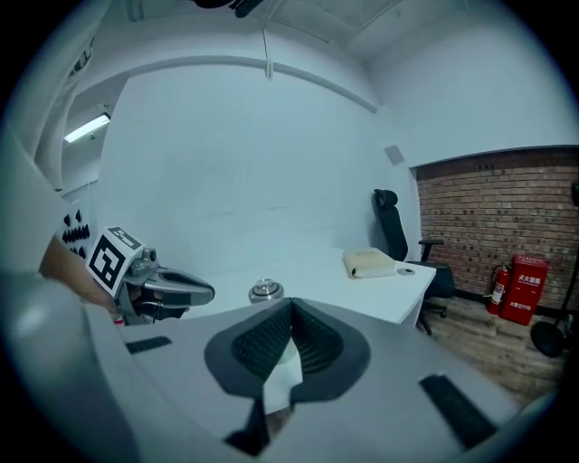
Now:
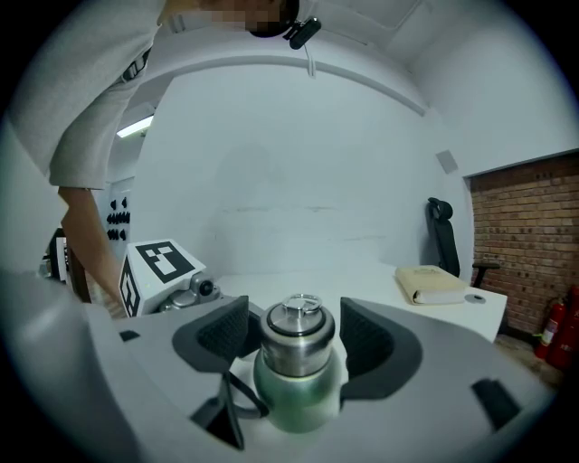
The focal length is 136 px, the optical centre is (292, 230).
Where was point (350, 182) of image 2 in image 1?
[303, 182]
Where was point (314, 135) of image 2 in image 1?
[269, 140]
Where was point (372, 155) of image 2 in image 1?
[322, 157]
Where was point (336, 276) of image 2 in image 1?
[296, 263]
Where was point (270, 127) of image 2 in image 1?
[228, 135]
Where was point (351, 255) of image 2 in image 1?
[307, 244]
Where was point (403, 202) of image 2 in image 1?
[350, 195]
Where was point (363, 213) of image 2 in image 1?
[315, 209]
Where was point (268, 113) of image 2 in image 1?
[226, 119]
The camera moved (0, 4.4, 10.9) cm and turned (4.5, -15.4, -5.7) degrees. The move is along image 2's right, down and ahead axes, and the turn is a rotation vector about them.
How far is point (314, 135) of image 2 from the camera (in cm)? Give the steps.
Match in image 1: (269, 140)
Lens distortion: too large to triangulate
Depth ≈ 64.3 cm
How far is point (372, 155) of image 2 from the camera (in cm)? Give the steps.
Match in image 1: (322, 157)
Lens distortion: too large to triangulate
Depth ≈ 69.7 cm
